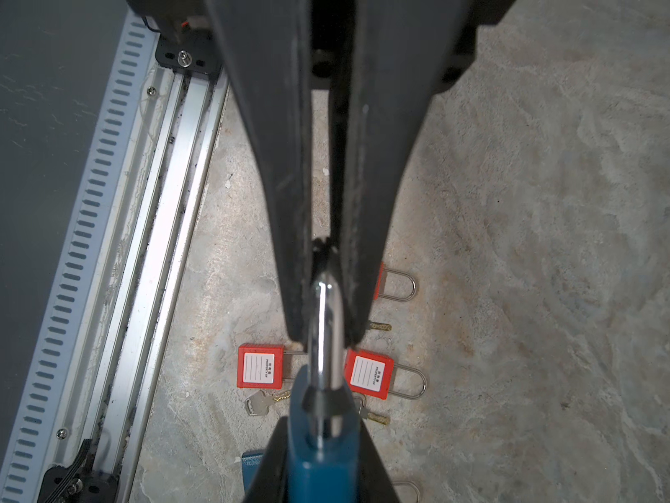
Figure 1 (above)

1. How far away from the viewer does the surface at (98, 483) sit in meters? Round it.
around 0.25 m
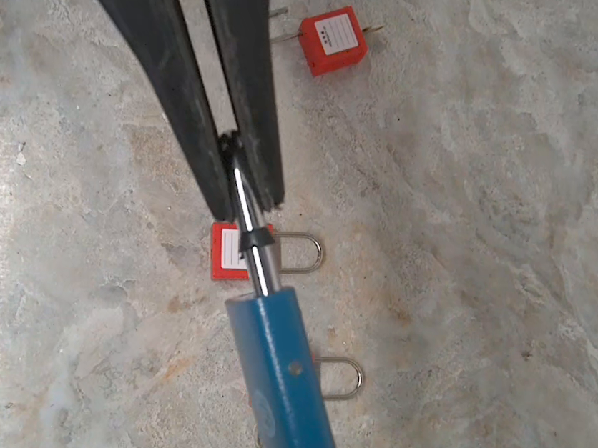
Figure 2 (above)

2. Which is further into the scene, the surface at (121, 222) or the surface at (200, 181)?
the surface at (121, 222)
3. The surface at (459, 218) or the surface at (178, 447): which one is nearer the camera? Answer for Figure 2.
the surface at (178, 447)
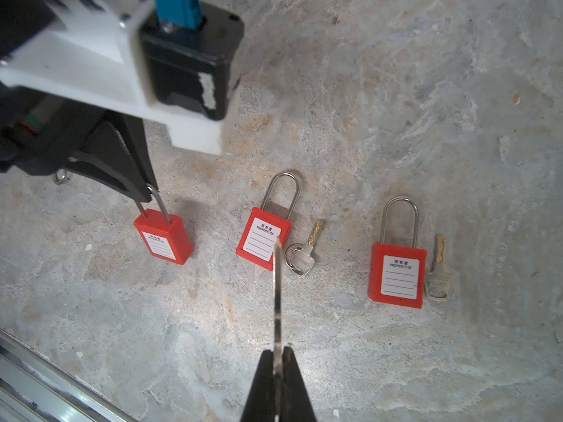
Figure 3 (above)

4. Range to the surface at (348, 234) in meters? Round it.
around 0.23 m
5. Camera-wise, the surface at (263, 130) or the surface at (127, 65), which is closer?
the surface at (127, 65)
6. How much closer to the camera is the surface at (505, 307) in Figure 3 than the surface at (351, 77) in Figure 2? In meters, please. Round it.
0.23 m
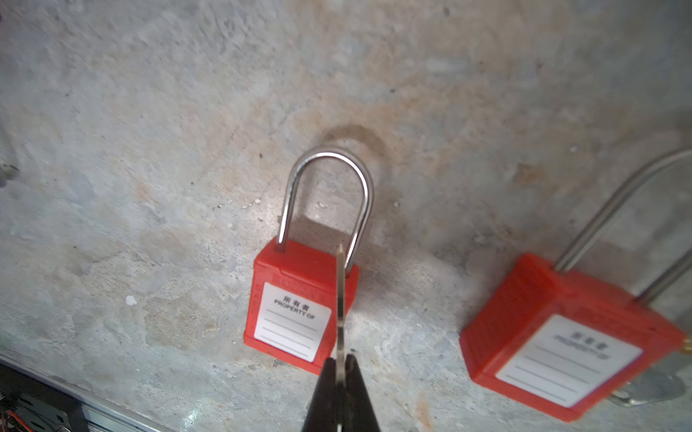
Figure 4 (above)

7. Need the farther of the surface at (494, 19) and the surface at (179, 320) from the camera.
the surface at (179, 320)
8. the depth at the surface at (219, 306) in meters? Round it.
around 0.13 m
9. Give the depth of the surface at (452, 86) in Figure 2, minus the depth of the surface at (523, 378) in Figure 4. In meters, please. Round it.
0.37 m
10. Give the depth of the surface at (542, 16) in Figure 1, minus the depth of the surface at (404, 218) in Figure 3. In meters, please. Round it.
0.15 m
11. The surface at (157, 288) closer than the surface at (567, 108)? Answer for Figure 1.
yes
